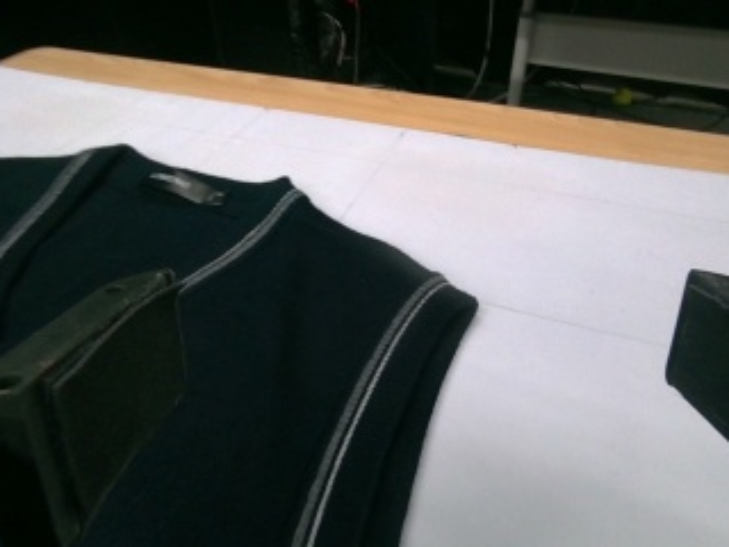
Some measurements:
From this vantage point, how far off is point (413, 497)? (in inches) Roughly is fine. Approximately 7 in.
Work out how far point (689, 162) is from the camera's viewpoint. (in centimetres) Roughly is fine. 33 cm or so.
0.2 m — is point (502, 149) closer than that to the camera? no
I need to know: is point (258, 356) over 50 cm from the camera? no
